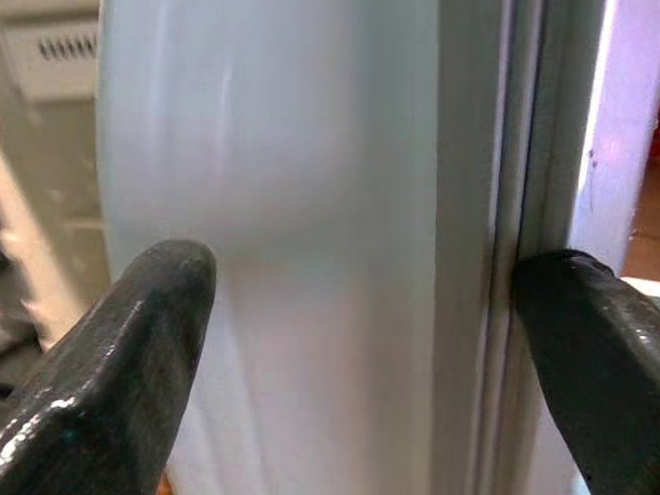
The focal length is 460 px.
Give me the depth of pixel (364,469). Roughly is fine.
0.15 m

Please tell me the depth of pixel (502,409) as seen from the camera. Roughly is fine.
0.11 m

what depth is pixel (108,329) at
Roughly is fine.
0.07 m

